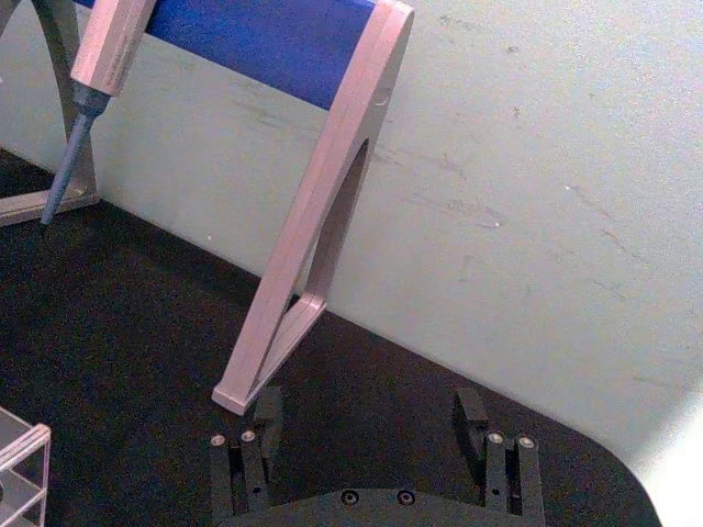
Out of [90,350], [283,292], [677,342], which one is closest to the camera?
[283,292]

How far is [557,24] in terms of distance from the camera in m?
0.32

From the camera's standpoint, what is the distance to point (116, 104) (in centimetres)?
44.6

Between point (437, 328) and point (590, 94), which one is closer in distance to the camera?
point (590, 94)

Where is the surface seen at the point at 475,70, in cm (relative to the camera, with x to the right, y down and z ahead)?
(10.1, -15.5, 34.4)

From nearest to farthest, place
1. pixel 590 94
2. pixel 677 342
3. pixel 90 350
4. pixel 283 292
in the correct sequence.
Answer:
pixel 283 292 → pixel 90 350 → pixel 590 94 → pixel 677 342

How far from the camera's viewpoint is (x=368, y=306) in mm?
440

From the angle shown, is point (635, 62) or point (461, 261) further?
point (461, 261)

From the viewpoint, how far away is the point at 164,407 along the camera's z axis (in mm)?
282

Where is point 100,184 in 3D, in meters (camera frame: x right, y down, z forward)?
(-0.280, -0.089, 0.484)

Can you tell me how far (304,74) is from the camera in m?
0.26

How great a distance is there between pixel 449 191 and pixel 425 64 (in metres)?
0.11

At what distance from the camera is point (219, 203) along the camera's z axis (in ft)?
1.49

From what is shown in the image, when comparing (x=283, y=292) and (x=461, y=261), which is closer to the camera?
(x=283, y=292)

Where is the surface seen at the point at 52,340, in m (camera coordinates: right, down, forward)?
(-0.205, 0.053, 0.295)

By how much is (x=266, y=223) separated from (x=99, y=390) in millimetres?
224

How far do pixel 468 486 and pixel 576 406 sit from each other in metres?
0.17

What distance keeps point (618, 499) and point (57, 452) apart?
414mm

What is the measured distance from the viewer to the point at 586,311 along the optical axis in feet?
1.26

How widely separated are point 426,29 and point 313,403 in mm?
309

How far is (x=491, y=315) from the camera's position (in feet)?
1.34

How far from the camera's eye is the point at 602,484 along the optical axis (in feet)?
1.20

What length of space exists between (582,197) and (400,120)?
0.17 m
